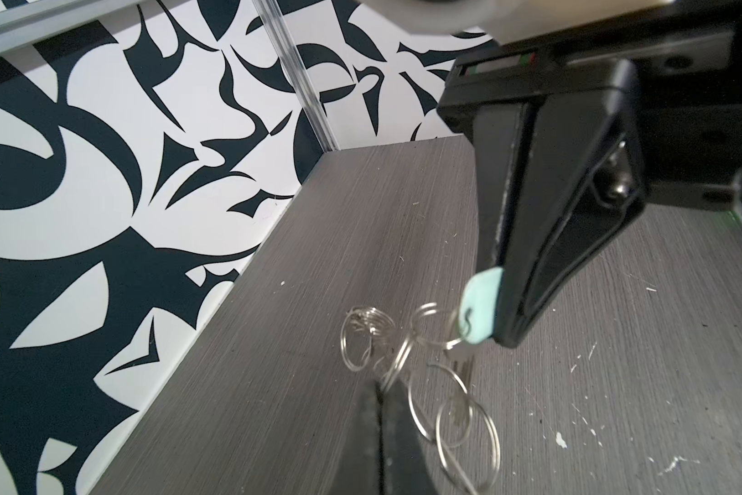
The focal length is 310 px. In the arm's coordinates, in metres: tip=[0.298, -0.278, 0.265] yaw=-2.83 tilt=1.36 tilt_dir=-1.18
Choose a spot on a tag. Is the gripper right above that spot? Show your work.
Tag: at (479, 313)
Going straight down, the gripper lands: below the picture
Error right in the picture ≈ 0.037 m
Error up in the picture ≈ 0.022 m
Picture right, in the arm's axes = (cos(yaw), sin(yaw)) = (cos(-2.83), sin(-2.83)) = (-0.952, -0.307)
Picture up, in the arm's axes = (-sin(yaw), cos(yaw)) = (0.307, -0.952)
Move = error right × picture right + error up × picture up = 0.037 × (-0.952, -0.307) + 0.022 × (0.307, -0.952) = (-0.028, -0.032) m
Target = tip + move = (0.298, -0.278) + (-0.028, -0.032) = (0.270, -0.310) m
Length of the move = √((-0.028)² + (-0.032)²) = 0.043 m
Lined up (within 0.02 m)? 0.043 ≥ 0.02, so no
